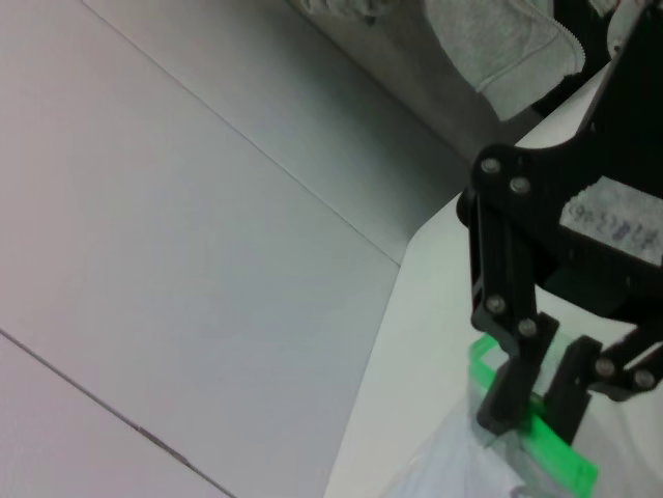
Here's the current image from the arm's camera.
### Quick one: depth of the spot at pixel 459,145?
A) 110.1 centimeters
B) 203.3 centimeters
A

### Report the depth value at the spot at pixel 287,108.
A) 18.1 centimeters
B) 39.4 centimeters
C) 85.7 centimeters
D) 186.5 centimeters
C

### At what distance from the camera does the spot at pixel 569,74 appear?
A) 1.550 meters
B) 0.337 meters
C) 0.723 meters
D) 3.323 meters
C

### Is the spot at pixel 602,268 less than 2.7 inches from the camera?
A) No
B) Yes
A

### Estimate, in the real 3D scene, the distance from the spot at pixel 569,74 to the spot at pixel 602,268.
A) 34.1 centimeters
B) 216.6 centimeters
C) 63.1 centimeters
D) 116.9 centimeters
C

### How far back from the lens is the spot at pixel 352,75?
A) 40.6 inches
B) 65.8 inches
A

